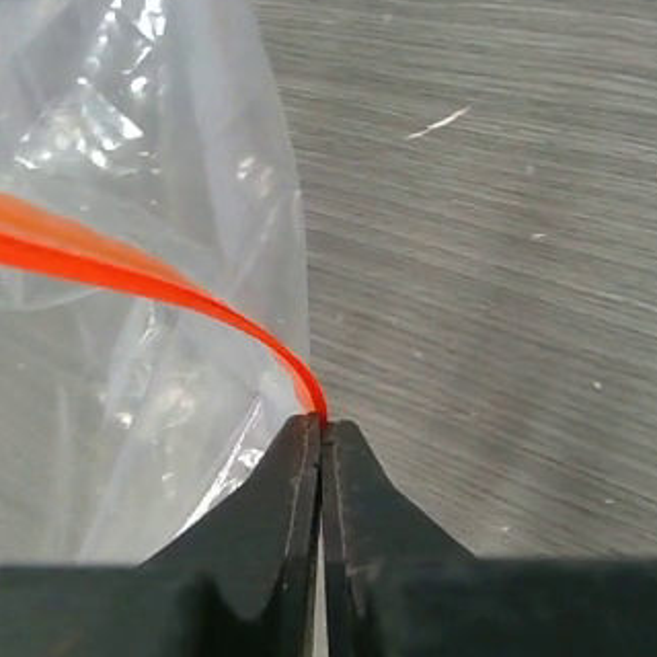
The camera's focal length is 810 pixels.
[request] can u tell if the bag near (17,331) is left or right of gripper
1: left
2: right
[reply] 1: left
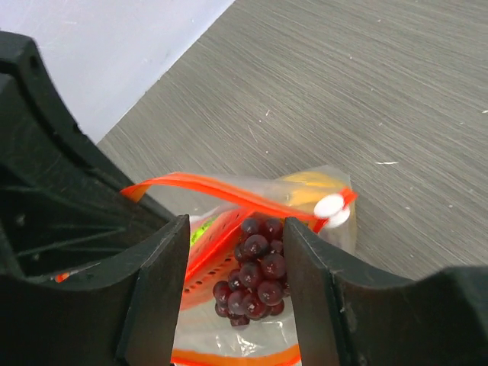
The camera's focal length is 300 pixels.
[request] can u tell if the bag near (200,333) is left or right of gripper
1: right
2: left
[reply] 2: left
